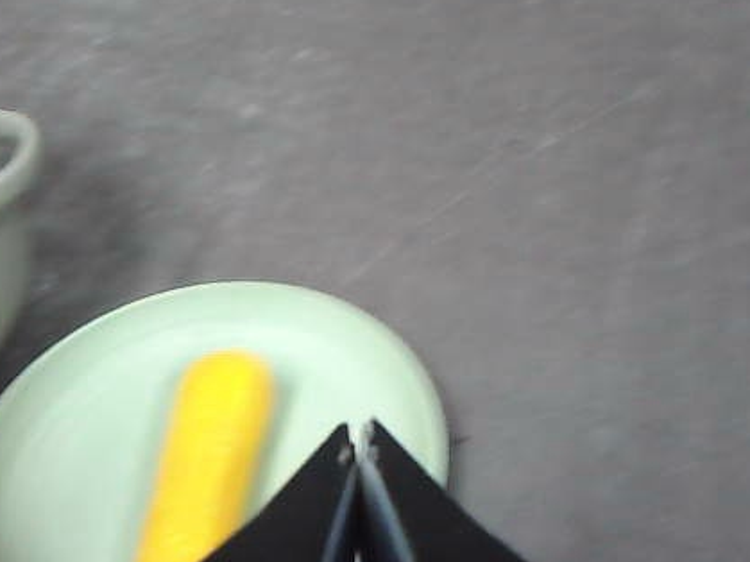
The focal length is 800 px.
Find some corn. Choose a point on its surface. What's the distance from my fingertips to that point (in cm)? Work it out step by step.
Where the fingertips would meet: at (359, 443), depth ≈ 13.4 cm
Corn: at (206, 460), depth ≈ 32.2 cm
Ahead = object depth − fingertip depth = 32.2 − 13.4 = 18.8 cm
Right of the fingertips ≈ -6.1 cm
Down from the fingertips ≈ 4.3 cm
Straight-line distance = √(ahead² + right² + down²) = √(18.8² + (-6.1)² + 4.3²) = 20.2 cm
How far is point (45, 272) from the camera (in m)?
0.462
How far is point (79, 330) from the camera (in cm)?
39.2
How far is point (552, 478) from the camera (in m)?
0.360
